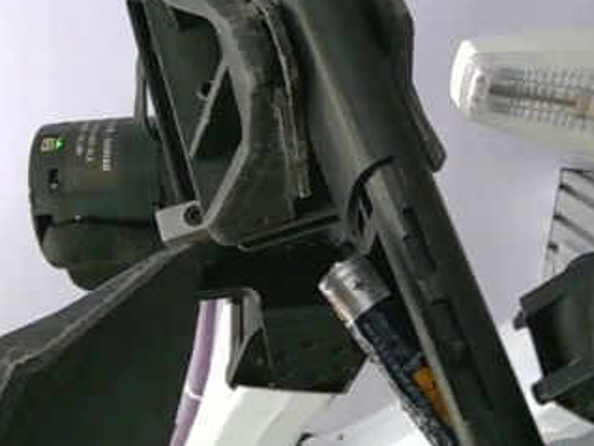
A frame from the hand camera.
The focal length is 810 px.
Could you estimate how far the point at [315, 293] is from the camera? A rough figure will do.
33cm.
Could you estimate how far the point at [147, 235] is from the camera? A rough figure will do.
31cm.
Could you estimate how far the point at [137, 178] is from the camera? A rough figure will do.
30cm.
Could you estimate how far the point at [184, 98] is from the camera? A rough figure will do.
22cm.
